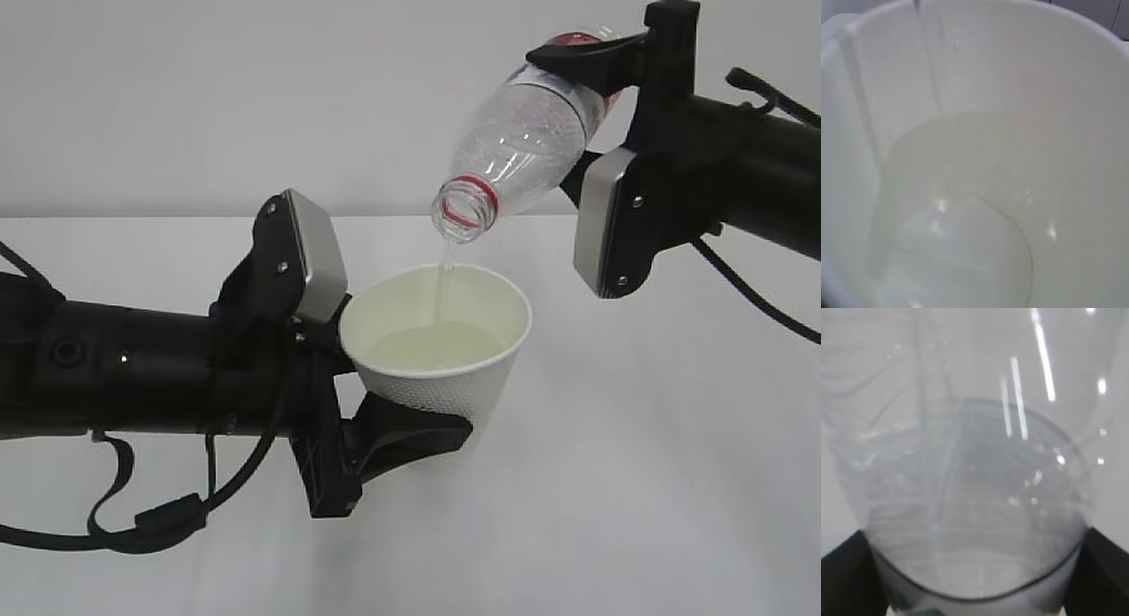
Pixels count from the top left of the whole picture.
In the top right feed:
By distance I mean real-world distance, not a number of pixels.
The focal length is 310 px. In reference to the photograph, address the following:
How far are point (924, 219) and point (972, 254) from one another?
0.051 meters

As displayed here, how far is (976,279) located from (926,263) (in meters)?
0.041

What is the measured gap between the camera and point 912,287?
0.788 feet

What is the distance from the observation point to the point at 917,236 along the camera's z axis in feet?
0.866

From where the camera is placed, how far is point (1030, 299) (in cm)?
23.7

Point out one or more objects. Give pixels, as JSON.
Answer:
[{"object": "thin stream", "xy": [929, 64]}, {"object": "pooled water", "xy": [963, 256]}]

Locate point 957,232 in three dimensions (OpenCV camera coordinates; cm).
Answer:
(-1.5, 6.6, 26.9)

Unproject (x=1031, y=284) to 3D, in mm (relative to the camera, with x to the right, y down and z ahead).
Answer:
(42, 97, 243)

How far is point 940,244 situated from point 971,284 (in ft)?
0.131

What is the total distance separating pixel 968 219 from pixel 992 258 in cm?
3.8

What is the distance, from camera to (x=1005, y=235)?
26.8 cm

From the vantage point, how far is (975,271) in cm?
24.9

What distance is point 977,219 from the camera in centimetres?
27.6

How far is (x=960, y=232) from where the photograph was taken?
0.268 m

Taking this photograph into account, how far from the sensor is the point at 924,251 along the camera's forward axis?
0.257 meters
